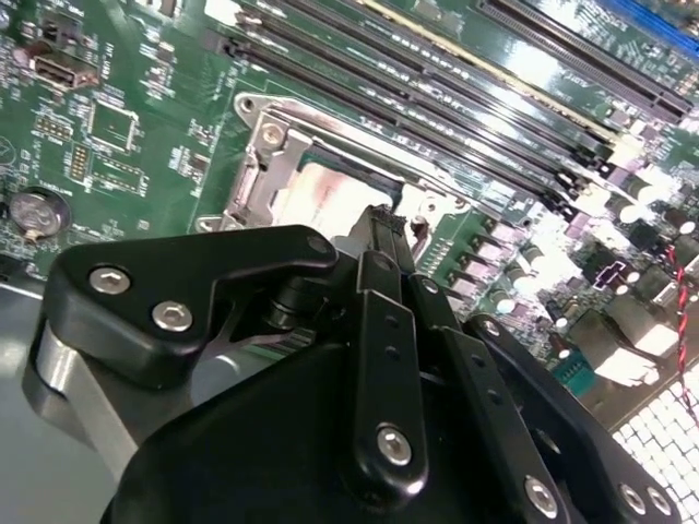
[request] Looking at this photo, what's the depth of the surface at <92, 230>? [inches] No need to be exact. Reply in plain English.
[reply] Seen from the camera, the surface at <92, 230> lies at a depth of 7 inches.
[request] Tell me how far into the scene the surface at <96, 288> sits, measured from the camera. [inches] No need to be exact. Reply in plain English.
[reply] The photo places the surface at <96, 288> at a depth of 3 inches.
[request] Between the surface at <125, 140> and the surface at <244, 302>, which is nearer the lens? Reply in plain English.
[reply] In the comparison between the surface at <244, 302> and the surface at <125, 140>, the closer to the camera is the surface at <244, 302>.
[request] Give me the range from the camera to the surface at <96, 319>. [inches] No need to be exact. Reply in plain English.
[reply] Measured from the camera, the surface at <96, 319> is 3 inches away.
[request] Depth of the surface at <178, 161> from the viewer? [inches] No need to be exact. Reply in plain English.
[reply] The surface at <178, 161> appears at a camera distance of 7 inches.
[request] dist the surface at <96, 288> to the surface at <125, 140>? [inches] No need to be exact. Reply in plain English.
[reply] The distance from the surface at <96, 288> to the surface at <125, 140> is 5 inches.
[request] Is distance camera to the surface at <200, 409> smaller than 4.4 inches? (yes/no)
[reply] Yes
